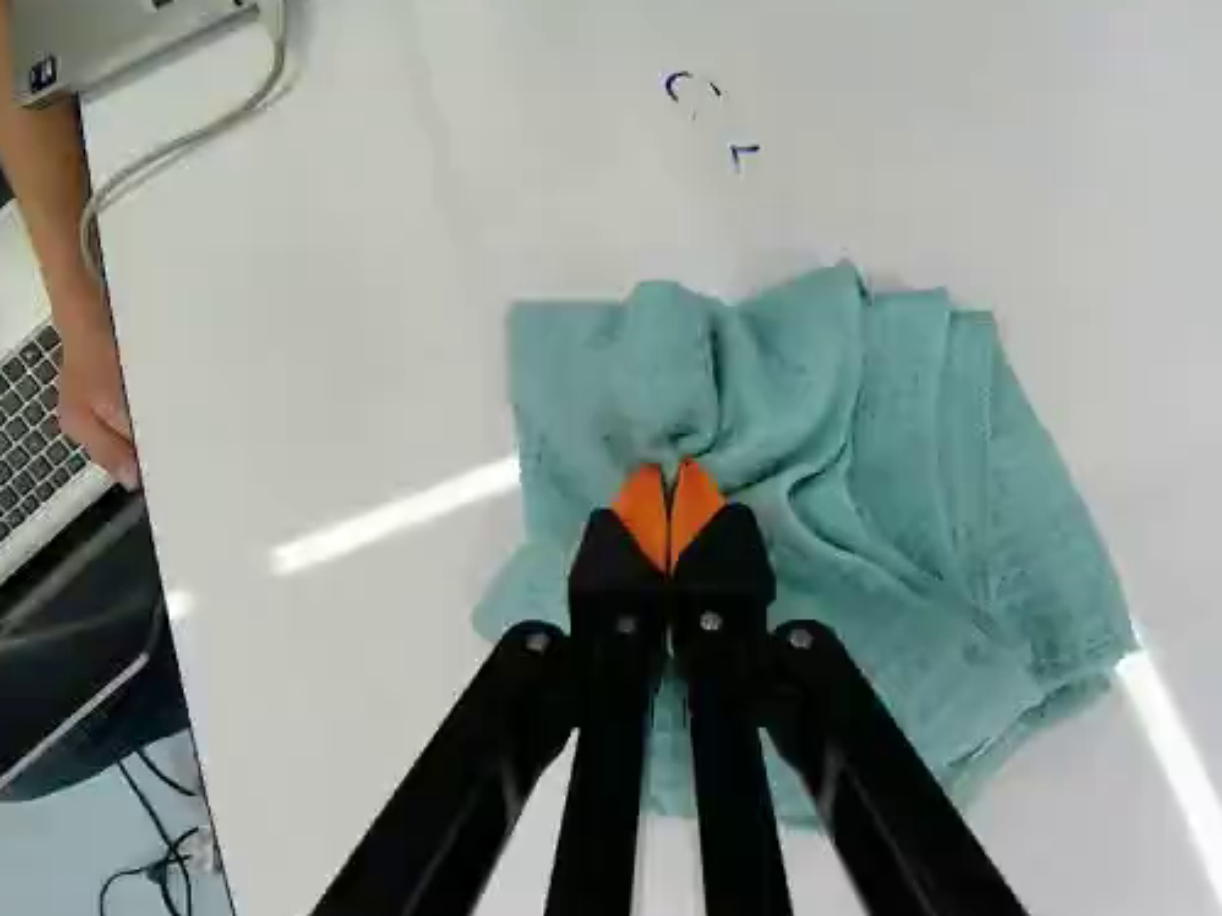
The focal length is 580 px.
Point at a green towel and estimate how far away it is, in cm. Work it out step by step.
Position in the image: (865, 420)
Edge pixels: (512, 395), (1123, 605)
Apparent size = sqrt((1123 - 512)**2 + (605 - 395)**2) = 646 px
True size ~ 22.3 cm
Depth = focal length * true size / apparent size = 580 * 22.3 / 646 = 20.0 cm
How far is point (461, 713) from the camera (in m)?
0.11
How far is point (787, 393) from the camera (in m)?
0.19
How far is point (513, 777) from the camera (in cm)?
10.8
